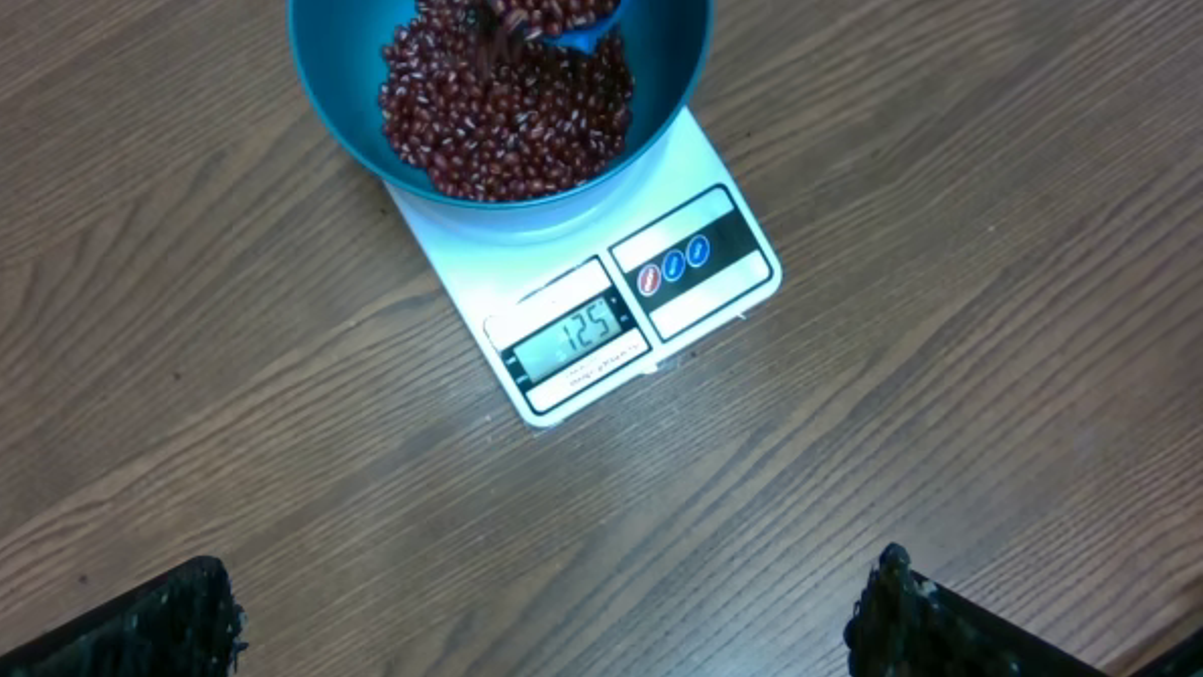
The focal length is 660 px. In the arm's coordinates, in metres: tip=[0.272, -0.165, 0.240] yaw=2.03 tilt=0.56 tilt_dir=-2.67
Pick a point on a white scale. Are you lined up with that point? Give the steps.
White scale: pixel (593, 279)
Spot straight below the gripper: (558, 478)
Offset right in the image ≈ 0.017 m
Offset up in the image ≈ 0.100 m
Image right, in the arm's axes = (cos(yaw), sin(yaw)) = (cos(2.03), sin(2.03)) = (-0.443, 0.896)
Image up, in the arm's axes = (-sin(yaw), cos(yaw)) = (-0.896, -0.443)
Move = offset right × image right + offset up × image up = 0.017 × (-0.443, 0.896) + 0.100 × (-0.896, -0.443) = (-0.097, -0.029) m
Goal = tip + move = (0.272, -0.165) + (-0.097, -0.029) = (0.175, -0.194) m
Length of the move = √((-0.097)² + (-0.029)²) = 0.101 m
Lined up (within 0.02 m)? 0.101 ≥ 0.02, so no
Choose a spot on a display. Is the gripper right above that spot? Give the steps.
Display: pixel (589, 328)
Spot straight below the gripper: (558, 478)
Offset right in the image ≈ 0.015 m
Offset up in the image ≈ 0.075 m
Image right, in the arm's axes = (cos(yaw), sin(yaw)) = (cos(2.03), sin(2.03)) = (-0.443, 0.896)
Image up, in the arm's axes = (-sin(yaw), cos(yaw)) = (-0.896, -0.443)
Move = offset right × image right + offset up × image up = 0.015 × (-0.443, 0.896) + 0.075 × (-0.896, -0.443) = (-0.074, -0.020) m
Goal = tip + move = (0.272, -0.165) + (-0.074, -0.020) = (0.198, -0.185) m
Length of the move = √((-0.074)² + (-0.020)²) = 0.077 m
Lined up (within 0.02 m)? 0.077 ≥ 0.02, so no
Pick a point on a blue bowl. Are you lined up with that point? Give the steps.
Blue bowl: pixel (342, 27)
Spot straight below the gripper: (558, 478)
Offset right in the image ≈ -0.096 m
Offset up in the image ≈ 0.200 m
Image right, in the arm's axes = (cos(yaw), sin(yaw)) = (cos(2.03), sin(2.03)) = (-0.443, 0.896)
Image up, in the arm's axes = (-sin(yaw), cos(yaw)) = (-0.896, -0.443)
Move = offset right × image right + offset up × image up = -0.096 × (-0.443, 0.896) + 0.200 × (-0.896, -0.443) = (-0.137, -0.175) m
Goal = tip + move = (0.272, -0.165) + (-0.137, -0.175) = (0.135, -0.340) m
Length of the move = √((-0.137)² + (-0.175)²) = 0.222 m
Lined up (within 0.02 m)? 0.222 ≥ 0.02, so no
